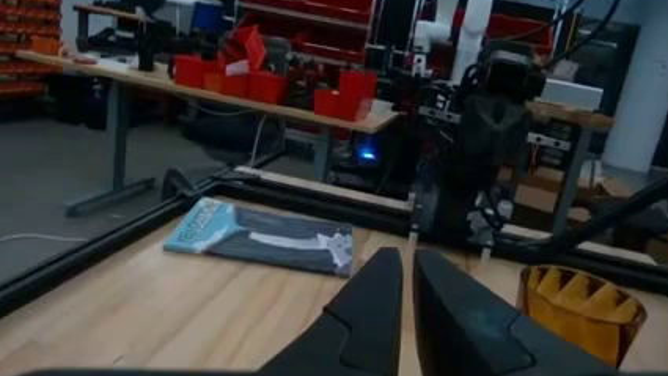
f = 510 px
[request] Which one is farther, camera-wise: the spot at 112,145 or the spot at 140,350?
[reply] The spot at 112,145, by depth.
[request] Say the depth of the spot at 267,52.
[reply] It's about 252 centimeters away.
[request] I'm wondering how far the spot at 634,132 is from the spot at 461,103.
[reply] Around 505 centimeters, point to point.
